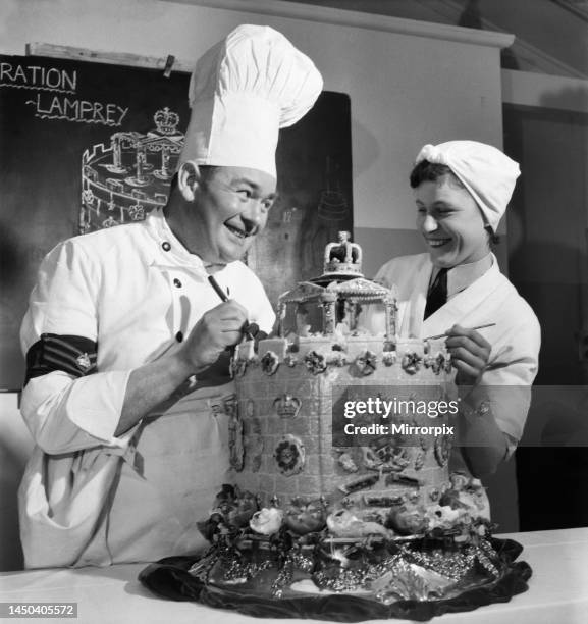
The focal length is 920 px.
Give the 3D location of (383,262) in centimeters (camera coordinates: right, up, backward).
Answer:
(22, 12, -227)

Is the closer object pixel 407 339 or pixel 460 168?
pixel 407 339

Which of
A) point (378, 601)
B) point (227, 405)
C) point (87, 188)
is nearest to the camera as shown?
point (378, 601)

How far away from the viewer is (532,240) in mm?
2316

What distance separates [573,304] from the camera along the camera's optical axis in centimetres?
231

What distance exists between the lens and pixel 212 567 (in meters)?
1.58

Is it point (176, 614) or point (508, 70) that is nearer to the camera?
point (176, 614)

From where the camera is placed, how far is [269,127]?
196 centimetres

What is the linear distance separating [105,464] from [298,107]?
0.87 meters

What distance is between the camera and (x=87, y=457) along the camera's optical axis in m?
1.86

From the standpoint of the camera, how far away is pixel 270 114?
77.5 inches

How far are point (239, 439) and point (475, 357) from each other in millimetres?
579

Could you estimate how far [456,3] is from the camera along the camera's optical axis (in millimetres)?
2391

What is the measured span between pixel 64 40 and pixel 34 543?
115 centimetres

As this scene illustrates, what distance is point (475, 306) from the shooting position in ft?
6.84

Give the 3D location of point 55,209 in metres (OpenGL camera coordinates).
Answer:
(-0.57, 0.24, -2.18)

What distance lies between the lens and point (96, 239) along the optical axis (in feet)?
6.41

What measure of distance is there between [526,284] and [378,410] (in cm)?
85

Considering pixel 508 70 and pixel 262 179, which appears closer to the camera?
pixel 262 179

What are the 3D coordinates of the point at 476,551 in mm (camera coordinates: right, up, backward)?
(319, -418, -1604)

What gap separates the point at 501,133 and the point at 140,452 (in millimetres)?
1244

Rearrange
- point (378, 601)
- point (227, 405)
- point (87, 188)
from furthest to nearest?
point (87, 188) → point (227, 405) → point (378, 601)

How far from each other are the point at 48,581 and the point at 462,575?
0.76 meters
